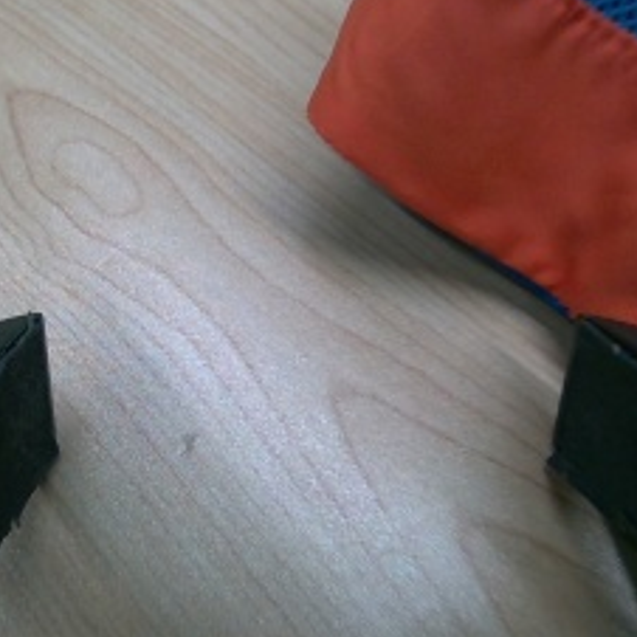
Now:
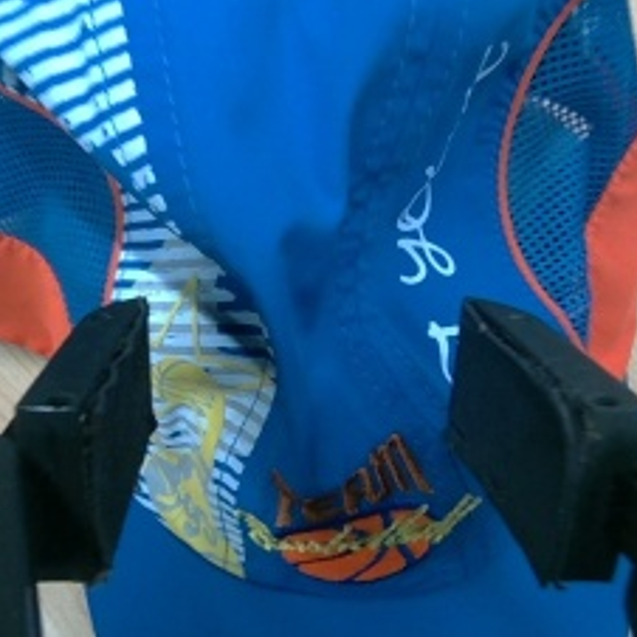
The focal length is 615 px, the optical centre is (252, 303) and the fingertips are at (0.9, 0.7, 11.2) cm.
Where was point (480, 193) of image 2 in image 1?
out of view
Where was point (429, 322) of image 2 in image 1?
out of view
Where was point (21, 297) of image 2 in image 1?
[545, 153]
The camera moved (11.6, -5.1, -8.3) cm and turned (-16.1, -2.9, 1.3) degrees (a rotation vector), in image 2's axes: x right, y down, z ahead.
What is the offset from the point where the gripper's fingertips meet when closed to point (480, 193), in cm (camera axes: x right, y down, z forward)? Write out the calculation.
Same point in image 1: out of view, so can't triangulate
Depth ≈ 12.9 cm
Right of the camera = (x - centre x) × depth / focal length = (480 - 252) × 12.9 / 615 = 4.8 cm
Down from the camera = (y - centre y) × depth / focal length = (193 - 303) × 12.9 / 615 = -2.3 cm
From the fingertips = (right, down, depth) - fingertips = (4.8, -2.3, 12.9) - (0.9, 0.7, 11.2) = (3.9, -3.0, 1.7) cm
Between the fingers? no
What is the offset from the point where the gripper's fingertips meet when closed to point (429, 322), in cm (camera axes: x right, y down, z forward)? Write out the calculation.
Same point in image 1: out of view, so can't triangulate
Depth ≈ 12.3 cm
Right of the camera = (x - centre x) × depth / focal length = (429 - 252) × 12.3 / 615 = 3.5 cm
Down from the camera = (y - centre y) × depth / focal length = (322 - 303) × 12.3 / 615 = 0.4 cm
From the fingertips = (right, down, depth) - fingertips = (3.5, 0.4, 12.3) - (0.9, 0.7, 11.2) = (2.6, -0.3, 1.1) cm
Between the fingers? maybe
